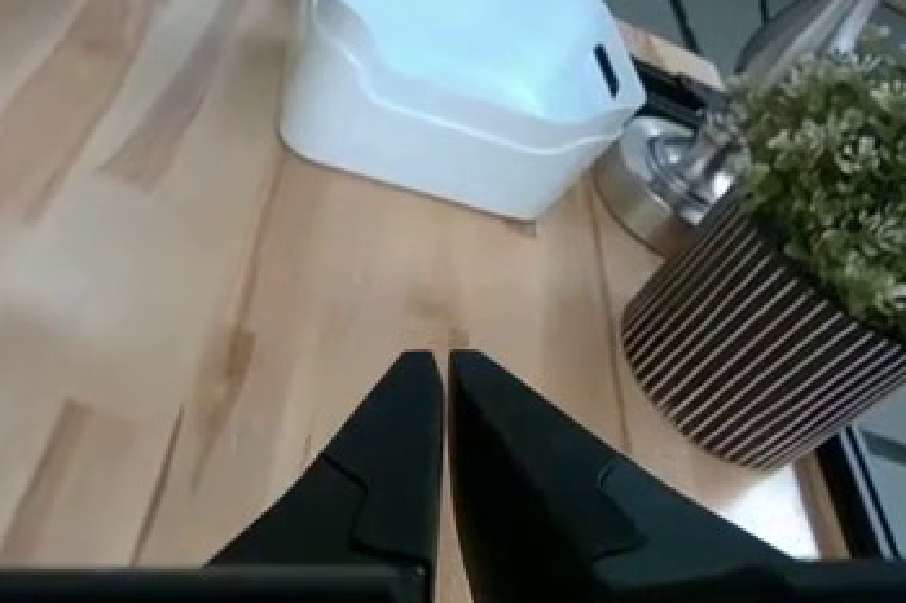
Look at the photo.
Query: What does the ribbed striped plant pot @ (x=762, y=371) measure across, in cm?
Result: 11.9 cm
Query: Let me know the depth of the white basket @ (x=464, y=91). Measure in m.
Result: 0.451 m
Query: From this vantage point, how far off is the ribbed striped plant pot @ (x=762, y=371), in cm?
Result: 41.6 cm
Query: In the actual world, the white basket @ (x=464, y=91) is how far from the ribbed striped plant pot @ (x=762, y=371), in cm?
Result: 20.6 cm
